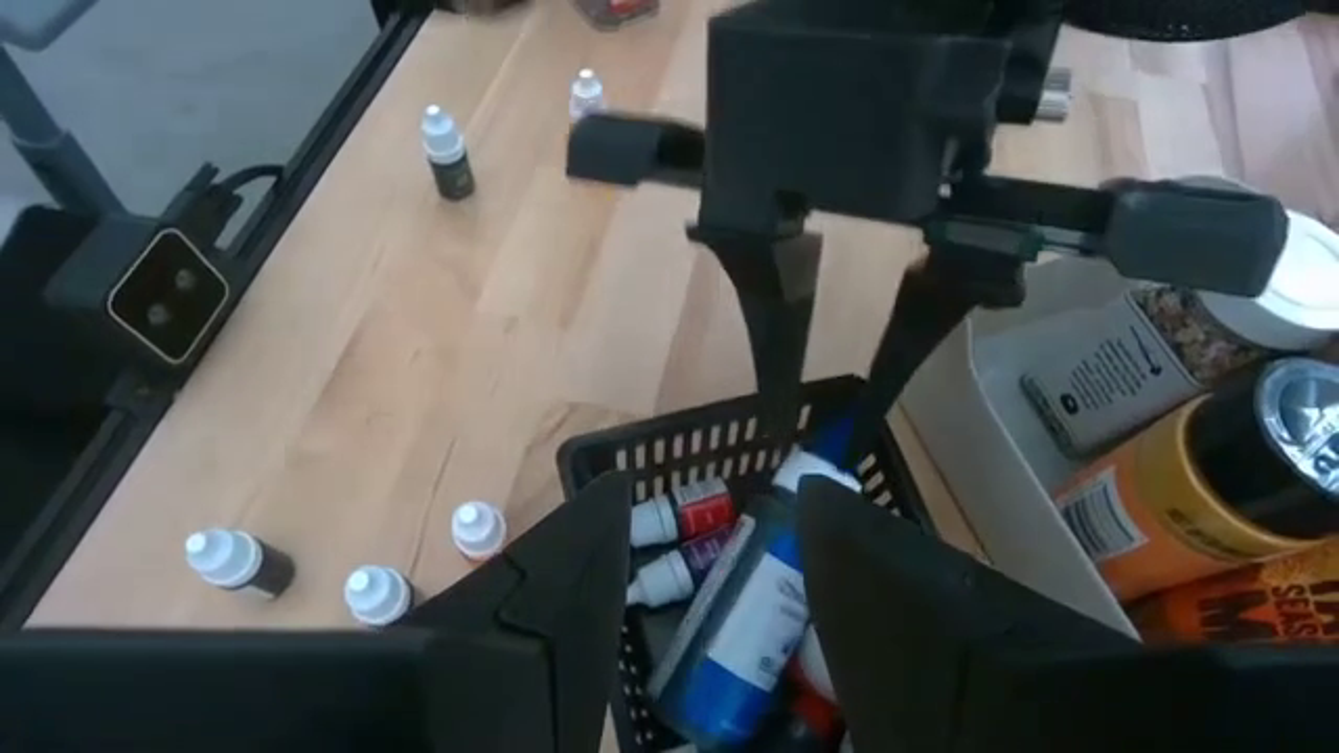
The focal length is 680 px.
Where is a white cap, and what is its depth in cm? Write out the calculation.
Pixel: (379, 597)
Edge pixels: (344, 595), (411, 595)
Size in the image = 411 - 344 = 67 px
Real size ≈ 2.1 cm
Distance from the camera = focal length · real size / size in the image = 680 · 2.1 / 67 = 21.3 cm
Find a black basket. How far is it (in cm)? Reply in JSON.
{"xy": [681, 448], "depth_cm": 24.3}
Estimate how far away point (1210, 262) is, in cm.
14.5
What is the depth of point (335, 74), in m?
1.497
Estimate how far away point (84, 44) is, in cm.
150.1
